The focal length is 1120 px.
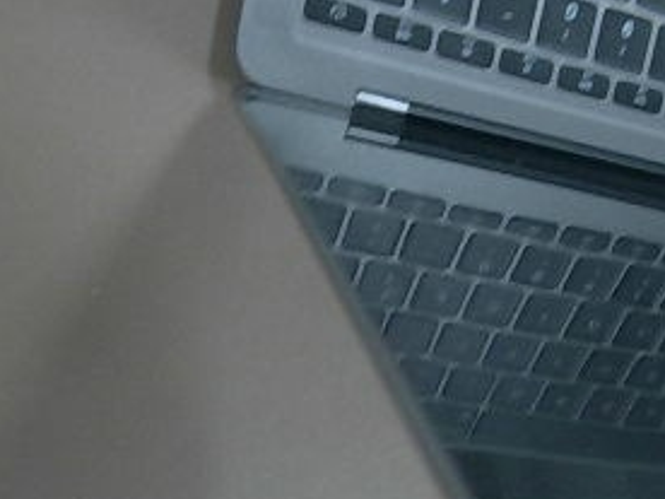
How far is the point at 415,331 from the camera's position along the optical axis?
6.73 inches

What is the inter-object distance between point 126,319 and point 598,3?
15.8cm

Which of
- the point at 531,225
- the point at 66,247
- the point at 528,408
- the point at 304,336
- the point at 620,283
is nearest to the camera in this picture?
the point at 528,408

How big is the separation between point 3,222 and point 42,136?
2.3 cm

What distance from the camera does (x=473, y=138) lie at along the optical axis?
0.31 m

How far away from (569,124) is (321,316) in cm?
9.0

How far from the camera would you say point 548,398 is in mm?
160

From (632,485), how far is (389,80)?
7.08 inches

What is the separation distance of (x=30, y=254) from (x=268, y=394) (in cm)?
7.3

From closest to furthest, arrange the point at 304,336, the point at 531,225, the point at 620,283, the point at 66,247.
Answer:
the point at 620,283 → the point at 531,225 → the point at 66,247 → the point at 304,336

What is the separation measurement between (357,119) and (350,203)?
0.08 meters

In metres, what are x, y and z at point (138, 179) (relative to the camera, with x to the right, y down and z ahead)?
(-0.049, -0.018, 0.295)

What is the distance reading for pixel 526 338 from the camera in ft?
0.59

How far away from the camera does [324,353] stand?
31.6cm

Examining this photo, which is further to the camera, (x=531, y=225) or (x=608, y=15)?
(x=608, y=15)

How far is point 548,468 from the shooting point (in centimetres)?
13.9

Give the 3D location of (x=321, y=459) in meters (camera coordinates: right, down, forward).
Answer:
(-0.003, 0.060, 0.319)

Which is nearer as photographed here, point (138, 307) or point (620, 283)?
point (620, 283)

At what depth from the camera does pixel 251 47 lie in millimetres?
291

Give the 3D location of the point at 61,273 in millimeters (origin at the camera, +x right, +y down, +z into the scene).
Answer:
(-68, 6, 292)

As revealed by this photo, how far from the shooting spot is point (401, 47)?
0.30 meters

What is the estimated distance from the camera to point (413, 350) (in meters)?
0.16

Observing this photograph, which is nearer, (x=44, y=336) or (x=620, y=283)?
(x=620, y=283)
